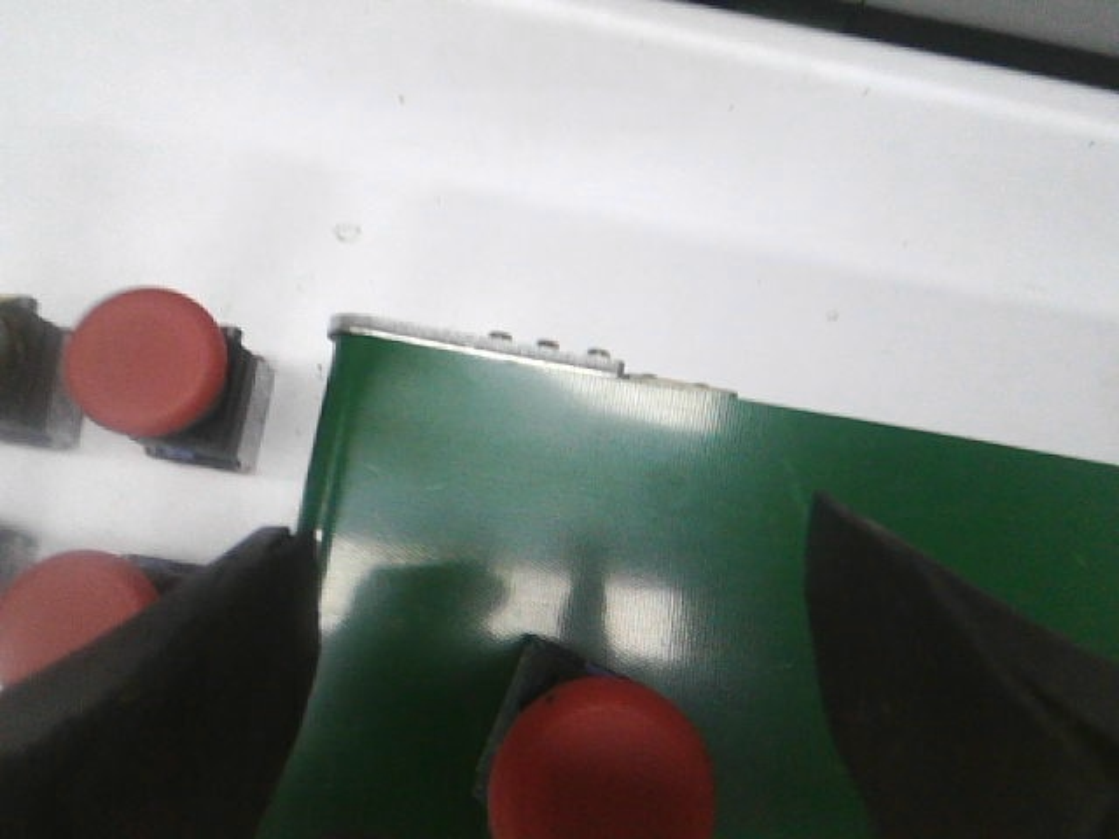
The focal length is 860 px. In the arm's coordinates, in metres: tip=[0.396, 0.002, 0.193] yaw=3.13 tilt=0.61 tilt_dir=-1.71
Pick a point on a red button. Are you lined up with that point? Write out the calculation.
Red button: pixel (145, 353)
Where the gripper would land if lowered vertically: (506, 617)
Offset right in the picture ≈ -0.095 m
Offset up in the picture ≈ 0.062 m
Picture right, in the arm's axes = (cos(yaw), sin(yaw)) = (cos(3.13), sin(3.13)) = (-1.000, 0.012)
Picture up, in the arm's axes = (-sin(yaw), cos(yaw)) = (-0.012, -1.000)
Move = offset right × picture right + offset up × picture up = -0.095 × (-1.000, 0.012) + 0.062 × (-0.012, -1.000) = (0.094, -0.063) m
Goal = tip + move = (0.396, 0.002) + (0.094, -0.063) = (0.490, -0.061) m
Distance to move = √(0.094² + (-0.063)²) = 0.113 m
Lined up (within 0.02 m)? 0.113 ≥ 0.02, so no
